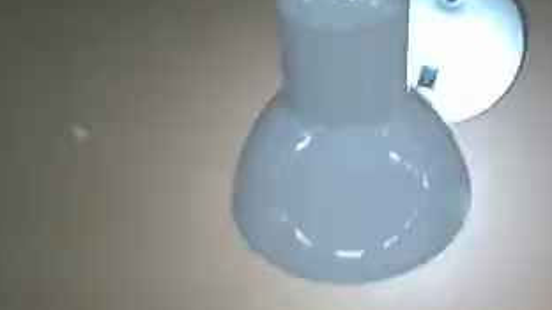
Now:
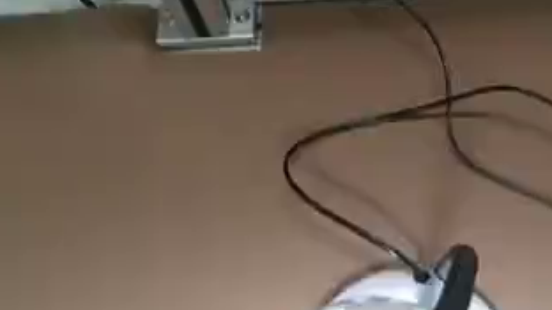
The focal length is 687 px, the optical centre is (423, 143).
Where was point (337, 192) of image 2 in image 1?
out of view
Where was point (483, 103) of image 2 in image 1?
out of view
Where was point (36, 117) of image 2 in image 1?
out of view
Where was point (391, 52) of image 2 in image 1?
out of view
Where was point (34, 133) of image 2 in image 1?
out of view
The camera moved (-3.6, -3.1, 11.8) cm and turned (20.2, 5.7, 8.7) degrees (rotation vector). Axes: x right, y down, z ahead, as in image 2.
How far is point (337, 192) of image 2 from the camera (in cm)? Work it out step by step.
In image 1: out of view, so can't triangulate
Estimated depth ≈ 51.4 cm
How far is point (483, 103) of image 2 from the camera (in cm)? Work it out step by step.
In image 1: out of view, so can't triangulate
Estimated depth ≈ 54.9 cm
